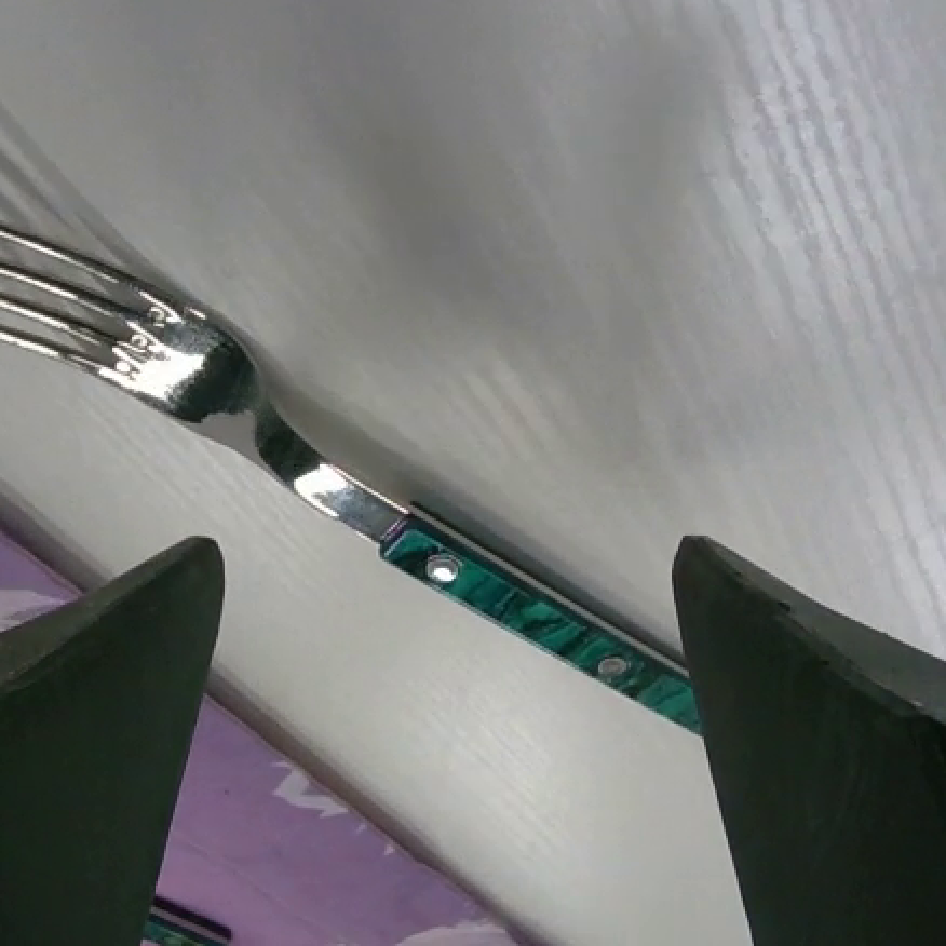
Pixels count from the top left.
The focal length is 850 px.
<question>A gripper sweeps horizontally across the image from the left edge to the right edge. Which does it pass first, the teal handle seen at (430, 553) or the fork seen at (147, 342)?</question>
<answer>the fork</answer>
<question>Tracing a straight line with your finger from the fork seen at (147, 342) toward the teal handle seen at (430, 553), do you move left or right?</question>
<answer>right</answer>
